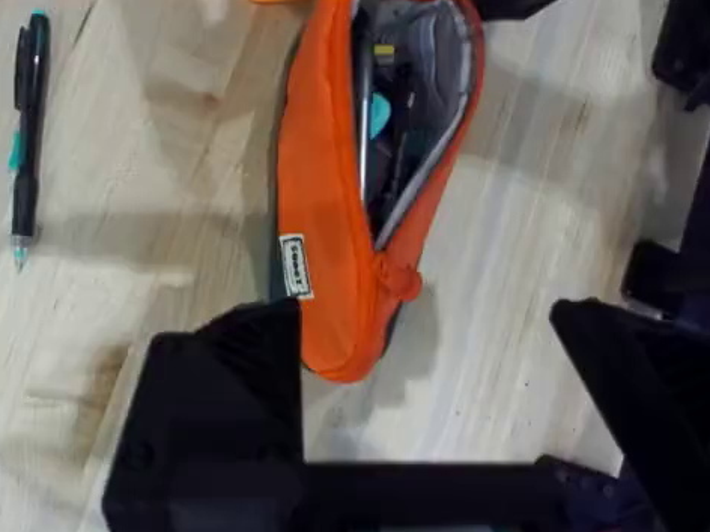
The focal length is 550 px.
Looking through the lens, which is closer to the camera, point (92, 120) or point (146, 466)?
point (146, 466)

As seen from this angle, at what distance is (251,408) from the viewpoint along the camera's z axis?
116mm

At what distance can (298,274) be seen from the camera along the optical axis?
30.8 centimetres

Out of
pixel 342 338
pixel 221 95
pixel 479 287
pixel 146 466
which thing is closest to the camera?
pixel 146 466

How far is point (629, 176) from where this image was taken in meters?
0.433

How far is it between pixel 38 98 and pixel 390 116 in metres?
0.208

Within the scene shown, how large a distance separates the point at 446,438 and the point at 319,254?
0.561 feet

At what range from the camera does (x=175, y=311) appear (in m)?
0.325

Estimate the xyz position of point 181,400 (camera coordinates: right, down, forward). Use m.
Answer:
(-0.039, 0.030, 0.118)

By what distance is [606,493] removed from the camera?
0.401 m

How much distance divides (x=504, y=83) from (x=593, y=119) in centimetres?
7.7

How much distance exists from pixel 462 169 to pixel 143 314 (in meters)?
0.234

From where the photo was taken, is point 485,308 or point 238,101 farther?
point 485,308

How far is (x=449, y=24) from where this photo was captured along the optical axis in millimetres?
320

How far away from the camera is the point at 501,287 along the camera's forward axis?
0.396 metres

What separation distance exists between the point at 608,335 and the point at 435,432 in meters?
0.246

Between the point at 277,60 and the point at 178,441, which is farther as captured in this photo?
the point at 277,60

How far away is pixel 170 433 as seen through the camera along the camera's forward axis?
0.110 metres

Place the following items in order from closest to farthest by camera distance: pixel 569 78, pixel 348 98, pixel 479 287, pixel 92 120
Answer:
pixel 348 98
pixel 92 120
pixel 479 287
pixel 569 78

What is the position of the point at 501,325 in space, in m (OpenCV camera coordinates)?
(0.102, 0.042, 0.395)

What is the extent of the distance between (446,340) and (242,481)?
293mm

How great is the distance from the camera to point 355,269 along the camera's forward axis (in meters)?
0.267

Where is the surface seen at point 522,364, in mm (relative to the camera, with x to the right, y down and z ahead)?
(117, 70, 398)
